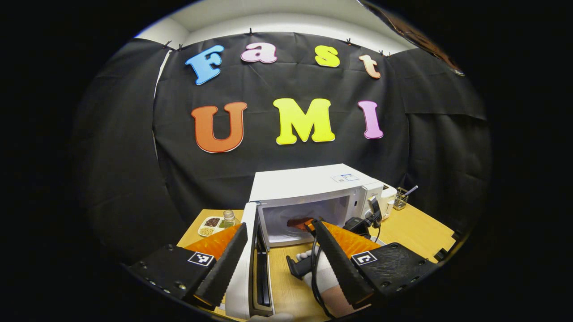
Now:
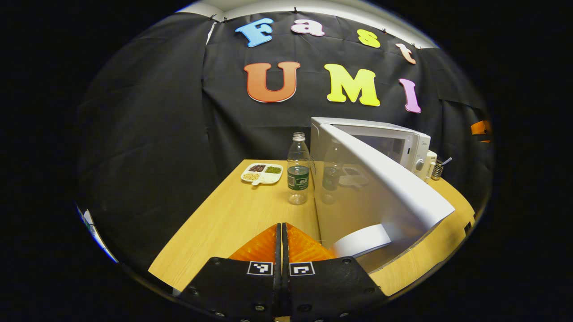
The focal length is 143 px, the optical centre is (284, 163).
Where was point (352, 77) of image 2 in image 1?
[304, 111]
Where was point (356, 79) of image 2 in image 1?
[308, 113]
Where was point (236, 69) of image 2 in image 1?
[185, 114]
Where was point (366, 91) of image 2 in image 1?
[319, 125]
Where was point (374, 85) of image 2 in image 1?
[329, 116]
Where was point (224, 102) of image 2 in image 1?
[177, 153]
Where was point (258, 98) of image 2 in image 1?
[207, 149]
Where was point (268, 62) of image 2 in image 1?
[214, 104]
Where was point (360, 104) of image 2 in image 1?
[312, 143]
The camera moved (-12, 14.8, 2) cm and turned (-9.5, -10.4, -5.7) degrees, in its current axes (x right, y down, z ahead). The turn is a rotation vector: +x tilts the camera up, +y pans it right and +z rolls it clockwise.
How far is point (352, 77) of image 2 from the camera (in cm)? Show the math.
Match in image 1: (304, 111)
Lens distortion: too large to triangulate
Depth ≈ 60.5 cm
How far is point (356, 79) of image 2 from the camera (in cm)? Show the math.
Match in image 1: (308, 113)
Lens distortion: too large to triangulate
Depth ≈ 60.9 cm
